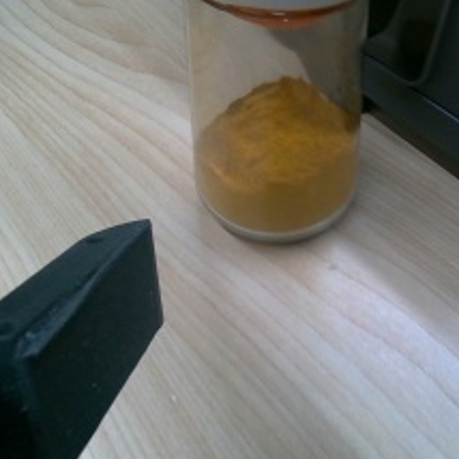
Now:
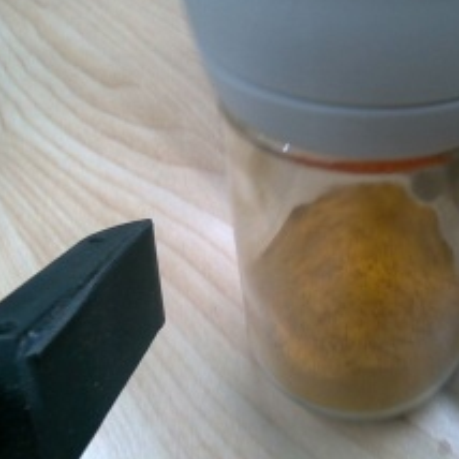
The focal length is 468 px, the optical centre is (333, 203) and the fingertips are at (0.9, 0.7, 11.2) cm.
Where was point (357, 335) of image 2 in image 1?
[272, 170]
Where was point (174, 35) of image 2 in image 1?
out of view
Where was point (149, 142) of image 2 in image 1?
[118, 53]
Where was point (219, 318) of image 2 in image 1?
[174, 181]
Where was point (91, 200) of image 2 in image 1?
[68, 93]
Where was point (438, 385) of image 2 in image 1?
[330, 219]
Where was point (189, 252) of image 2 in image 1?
[151, 135]
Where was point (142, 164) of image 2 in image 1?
[111, 69]
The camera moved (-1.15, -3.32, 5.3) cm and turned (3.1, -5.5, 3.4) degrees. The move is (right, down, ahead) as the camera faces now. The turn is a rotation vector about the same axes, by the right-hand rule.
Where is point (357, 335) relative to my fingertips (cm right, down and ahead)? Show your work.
In image 1: (272, 170)
Lens distortion: small
Corrected for the turn = (272, 170) rotated by (-3.1, 5.5, -3.4) degrees = (316, 198)
Shift in y = 198 - 335 = -137 px
Pixels from centre = 198 - 203 = -5 px
Depth = (focal length * move down - pixels from centre * move ahead) / shift = (468 * (-3.32) - (-5) * 5.3) / (-137) = (-1553.76 - (-26.5)) / (-137) = -1527.26 / (-137) = 11.1 cm
Right of the camera = (x - centre x) * depth / focal length = (357 - 333) * 11.1 / 468 = 0.6 cm
Down from the camera = (y - centre y) * depth / focal length = (335 - 203) * 11.1 / 468 = 3.1 cm
Offset = (right, down, depth) - fingertips = (0.6, 3.1, 11.1) - (0.9, 0.7, 11.2) = (-0.3, 2.4, -0.1) cm
Between the fingers? no
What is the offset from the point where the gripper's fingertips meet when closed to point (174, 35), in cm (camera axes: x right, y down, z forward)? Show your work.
In image 1: out of view, so can't triangulate
Depth: about 27.6 cm
Right of the camera = (x - centre x) * depth / focal length = (174 - 333) * 27.6 / 468 = -9.4 cm
Down from the camera = (y - centre y) * depth / focal length = (35 - 203) * 27.6 / 468 = -9.9 cm
Offset = (right, down, depth) - fingertips = (-9.4, -9.9, 27.6) - (0.9, 0.7, 11.2) = (-10.3, -10.6, 16.4) cm
Between the fingers? no
